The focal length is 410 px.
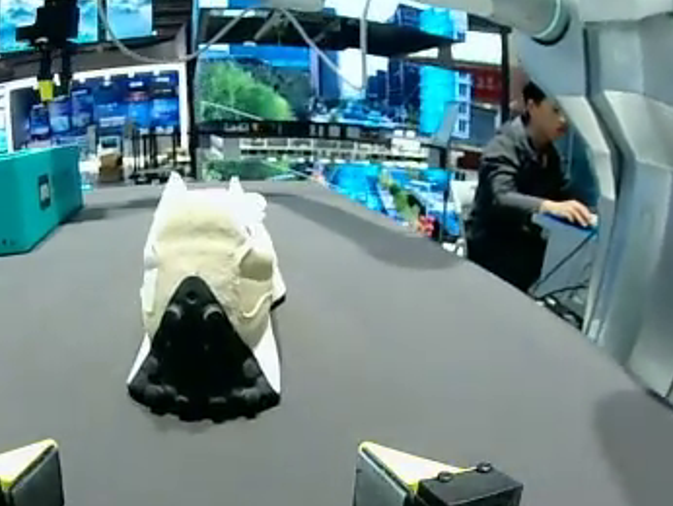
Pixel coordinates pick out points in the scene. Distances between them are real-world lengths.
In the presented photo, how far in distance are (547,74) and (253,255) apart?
66.1 cm

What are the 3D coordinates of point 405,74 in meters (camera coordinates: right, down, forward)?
(0.541, -1.239, 2.692)

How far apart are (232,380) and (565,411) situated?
0.23 m

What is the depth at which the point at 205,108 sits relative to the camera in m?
2.37

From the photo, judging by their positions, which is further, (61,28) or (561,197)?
(561,197)

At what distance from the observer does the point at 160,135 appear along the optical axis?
5.29 metres

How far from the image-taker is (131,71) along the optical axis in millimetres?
4840

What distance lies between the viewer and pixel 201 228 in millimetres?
202

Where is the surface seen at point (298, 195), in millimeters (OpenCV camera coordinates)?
(-84, -131, 937)

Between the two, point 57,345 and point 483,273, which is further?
point 483,273

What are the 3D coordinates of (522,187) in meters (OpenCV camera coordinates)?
(0.756, -0.271, 1.523)

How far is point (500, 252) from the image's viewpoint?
156.0cm

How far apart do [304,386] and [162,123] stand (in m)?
5.85

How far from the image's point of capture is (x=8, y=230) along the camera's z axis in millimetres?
430

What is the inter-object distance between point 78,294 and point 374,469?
0.36 m

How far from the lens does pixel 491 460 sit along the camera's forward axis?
0.20 m

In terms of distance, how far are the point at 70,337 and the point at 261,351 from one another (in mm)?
165

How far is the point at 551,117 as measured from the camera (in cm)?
142.7

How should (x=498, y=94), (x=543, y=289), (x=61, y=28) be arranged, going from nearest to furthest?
(x=61, y=28) → (x=543, y=289) → (x=498, y=94)

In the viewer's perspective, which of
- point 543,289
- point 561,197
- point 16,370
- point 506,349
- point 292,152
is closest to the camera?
point 16,370

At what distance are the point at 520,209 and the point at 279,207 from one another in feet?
3.11

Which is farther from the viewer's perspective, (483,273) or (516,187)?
(516,187)

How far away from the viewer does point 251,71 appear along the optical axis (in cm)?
237.2
